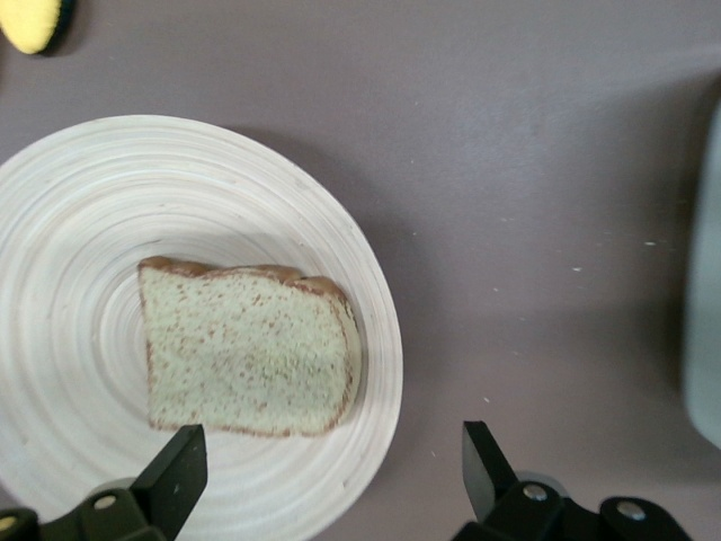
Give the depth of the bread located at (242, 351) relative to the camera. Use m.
0.280 m
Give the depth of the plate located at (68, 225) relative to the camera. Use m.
0.286 m
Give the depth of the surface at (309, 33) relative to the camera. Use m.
0.273 m
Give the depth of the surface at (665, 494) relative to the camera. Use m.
0.309 m
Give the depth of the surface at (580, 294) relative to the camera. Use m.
0.288 m
